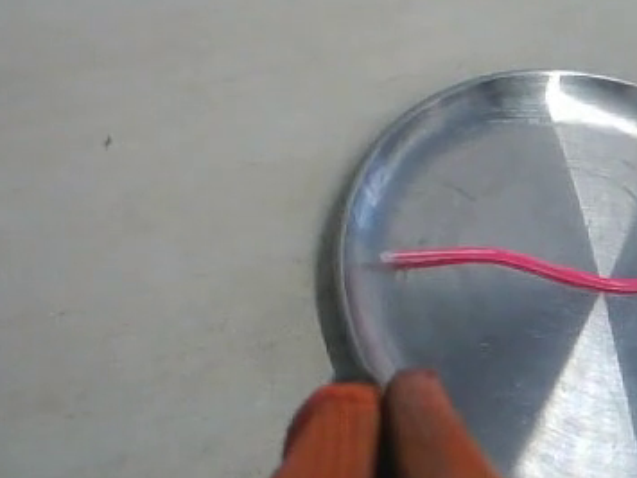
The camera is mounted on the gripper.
At what distance from the camera does the point at <54, 398> appear? Answer in a sentence.
Answer:
As far as I can tell, the point at <54, 398> is 372 millimeters from the camera.
which is deeper the point at <243, 53> or the point at <361, 326>
Answer in a sentence.
Answer:
Of the point at <243, 53> and the point at <361, 326>, the more remote from the camera is the point at <243, 53>.
what's the real distance the point at <216, 40> to the point at <243, 53>
Answer in a sentence.
Answer:
Taking depth into account, the point at <216, 40> and the point at <243, 53> are 17 millimeters apart.
Please tell me the depth of the point at <201, 44> as seen from the camera. Answer in a sentence.
Answer:
As far as I can tell, the point at <201, 44> is 488 millimeters from the camera.
How far from the camera would you say the point at <331, 88> is? Answer in a sentence.
Answer:
The camera depth at the point at <331, 88> is 477 millimeters.
